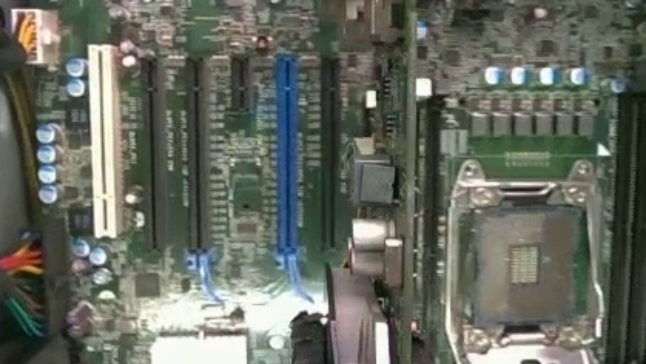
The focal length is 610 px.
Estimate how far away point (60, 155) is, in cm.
27.9
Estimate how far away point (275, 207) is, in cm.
28.6
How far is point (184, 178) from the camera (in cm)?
28.2
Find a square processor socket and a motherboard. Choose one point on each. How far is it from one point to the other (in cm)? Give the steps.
Square processor socket: at (523, 249), depth ≈ 29.4 cm
Motherboard: at (222, 136), depth ≈ 28.2 cm
Gap across the image ≈ 15.4 cm
Depth gap = 29.4 − 28.2 = 1.2 cm
Total distance = √(gap across the image² + depth gap²) = √(15.4² + 1.2²) = 15.4 cm
